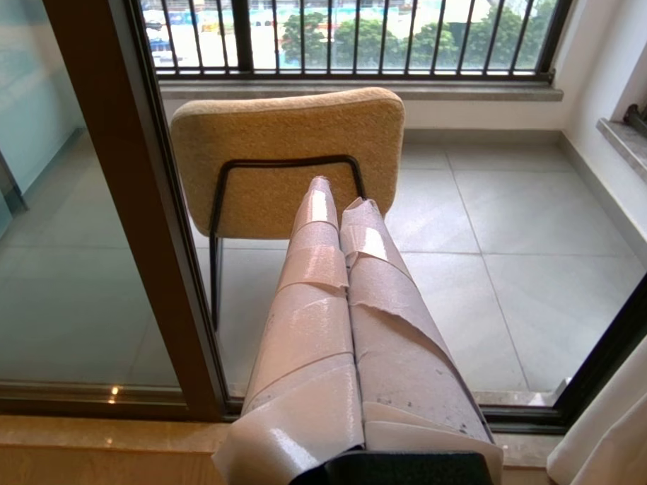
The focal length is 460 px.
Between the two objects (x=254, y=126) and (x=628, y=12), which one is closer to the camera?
(x=254, y=126)

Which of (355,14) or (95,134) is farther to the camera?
(355,14)

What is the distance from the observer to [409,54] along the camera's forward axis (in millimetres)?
2280

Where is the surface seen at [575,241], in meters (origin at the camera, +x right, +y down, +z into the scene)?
(1.003, -0.002, 1.857)

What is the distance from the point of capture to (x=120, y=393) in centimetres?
120.7

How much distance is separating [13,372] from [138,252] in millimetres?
663

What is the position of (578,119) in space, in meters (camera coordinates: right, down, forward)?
(1.196, -0.574, 2.201)

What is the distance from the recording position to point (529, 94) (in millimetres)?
2237

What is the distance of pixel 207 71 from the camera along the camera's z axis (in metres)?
2.344

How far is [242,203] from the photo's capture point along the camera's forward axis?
1198mm

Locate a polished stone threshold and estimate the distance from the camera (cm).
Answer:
(21, 430), 117.8 cm

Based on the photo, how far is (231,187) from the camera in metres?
1.152

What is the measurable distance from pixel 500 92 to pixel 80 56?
2074mm

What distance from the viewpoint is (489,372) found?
4.786 ft

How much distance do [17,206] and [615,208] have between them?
2106 millimetres

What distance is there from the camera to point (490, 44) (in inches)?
88.20

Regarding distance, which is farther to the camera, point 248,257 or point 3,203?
point 248,257

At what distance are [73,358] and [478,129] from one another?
2.091 m
